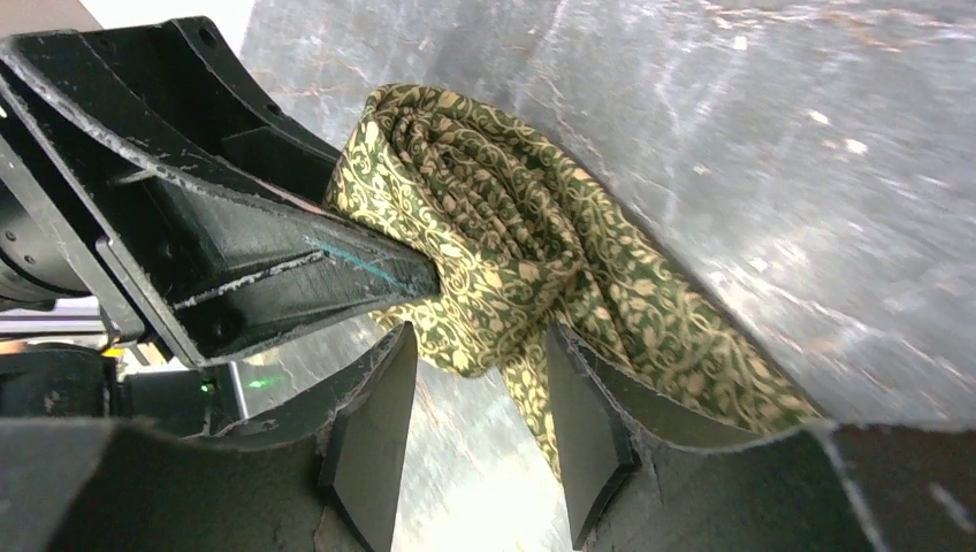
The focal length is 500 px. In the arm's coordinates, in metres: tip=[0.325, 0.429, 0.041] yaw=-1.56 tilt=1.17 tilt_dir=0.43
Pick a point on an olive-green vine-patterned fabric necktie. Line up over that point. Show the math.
Olive-green vine-patterned fabric necktie: pixel (452, 178)
Going straight down, the gripper lands at: (486, 333)
Error right in the image ≈ -0.003 m
Error up in the image ≈ 0.046 m
Image right, in the arm's axes = (cos(yaw), sin(yaw)) = (cos(-1.56), sin(-1.56)) = (0.011, -1.000)
Image up, in the arm's axes = (-sin(yaw), cos(yaw)) = (1.000, 0.011)
Move = error right * image right + error up * image up = -0.003 * (0.011, -1.000) + 0.046 * (1.000, 0.011) = (0.046, 0.004) m
Goal = tip + move = (0.325, 0.429) + (0.046, 0.004) = (0.371, 0.433) m
Distance to move = sqrt(0.046^2 + 0.004^2) = 0.046 m
Lined up already (within 0.02 m)? 0.046 >= 0.02, so no
